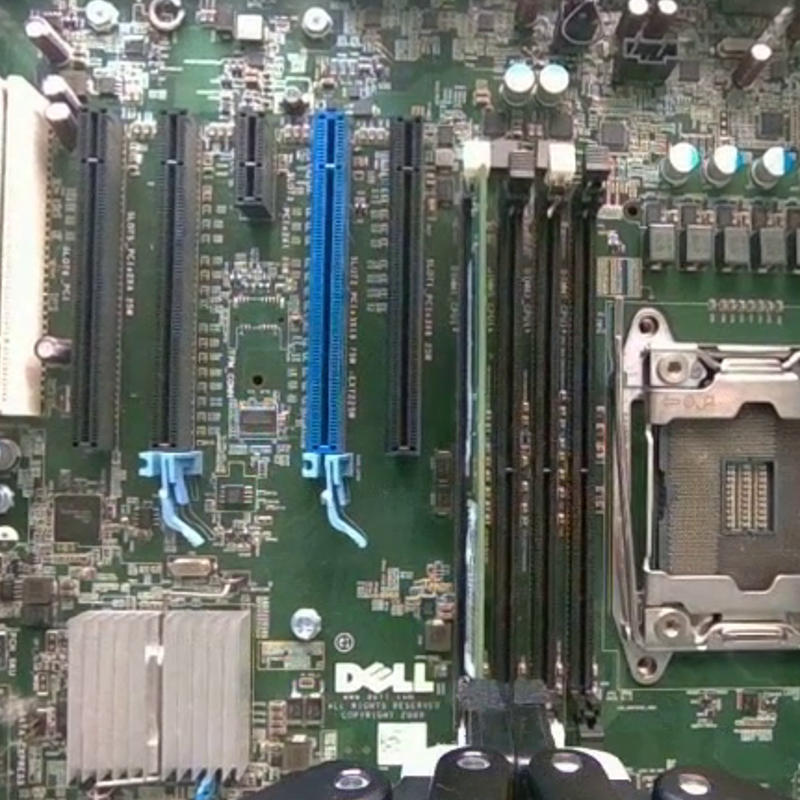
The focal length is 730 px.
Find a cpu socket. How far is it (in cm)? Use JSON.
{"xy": [752, 529], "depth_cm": 20.5}
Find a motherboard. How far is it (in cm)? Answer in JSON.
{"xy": [388, 344], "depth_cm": 20.0}
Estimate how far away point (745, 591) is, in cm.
20.3
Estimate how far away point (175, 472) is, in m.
0.188
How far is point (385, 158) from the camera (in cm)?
20.5
